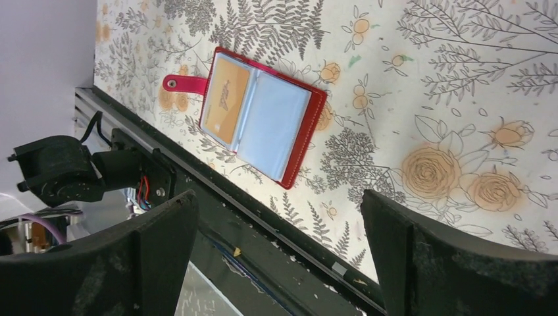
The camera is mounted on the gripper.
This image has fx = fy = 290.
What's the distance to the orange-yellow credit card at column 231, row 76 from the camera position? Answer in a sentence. Its depth is about 12.3 inches.
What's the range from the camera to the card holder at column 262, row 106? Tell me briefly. Roughly 11.4 inches from the viewpoint.
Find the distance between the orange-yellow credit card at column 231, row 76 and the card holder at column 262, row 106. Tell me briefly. Around 2.2 inches, point to point.
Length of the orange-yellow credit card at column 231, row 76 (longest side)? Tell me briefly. About 3.4 inches, I think.
